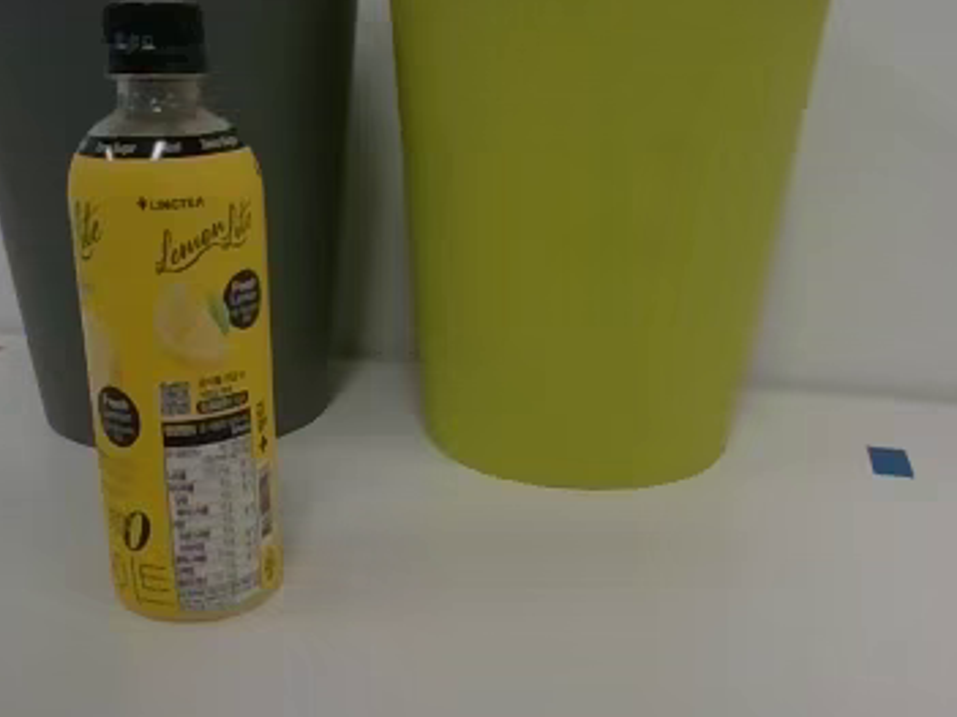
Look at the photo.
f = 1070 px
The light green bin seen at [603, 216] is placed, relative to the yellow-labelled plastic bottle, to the right in this shot.
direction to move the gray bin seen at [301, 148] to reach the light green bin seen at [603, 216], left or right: right
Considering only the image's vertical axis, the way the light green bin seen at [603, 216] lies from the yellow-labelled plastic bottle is up.
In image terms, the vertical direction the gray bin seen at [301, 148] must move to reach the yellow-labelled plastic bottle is down.
